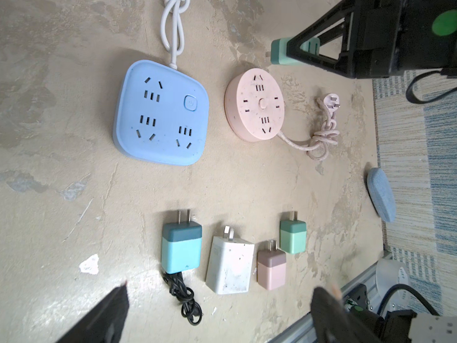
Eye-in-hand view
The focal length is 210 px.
Straight-line distance, the white plug seen at x=233, y=251 to the teal plug seen at x=181, y=234: 74mm.
To grasp the white plug seen at x=233, y=251, the gripper must open about 60mm.
The depth of the teal plug seen at x=181, y=234 is 230mm.
The estimated depth of the white plug seen at x=233, y=251 from the camera is 262mm.
